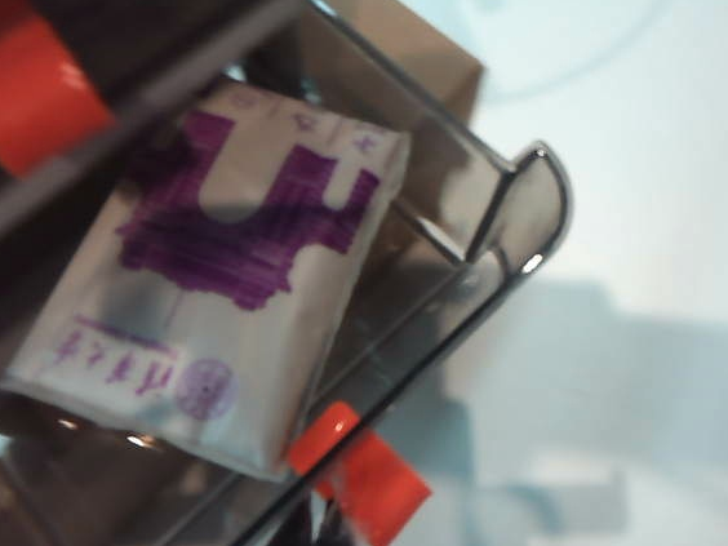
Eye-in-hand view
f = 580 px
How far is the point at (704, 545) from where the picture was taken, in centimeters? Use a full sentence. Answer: Seen from the camera, the point at (704, 545) lies at a depth of 20.8 cm.
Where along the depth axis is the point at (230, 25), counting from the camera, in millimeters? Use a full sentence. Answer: From where the picture was taken, the point at (230, 25) is about 117 mm away.
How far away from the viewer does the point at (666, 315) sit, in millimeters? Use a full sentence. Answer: From where the picture was taken, the point at (666, 315) is about 240 mm away.
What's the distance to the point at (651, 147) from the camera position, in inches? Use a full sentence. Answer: The camera is separated from the point at (651, 147) by 10.6 in.
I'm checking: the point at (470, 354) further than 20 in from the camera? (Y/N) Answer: N
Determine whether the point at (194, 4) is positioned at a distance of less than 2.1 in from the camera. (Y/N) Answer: N
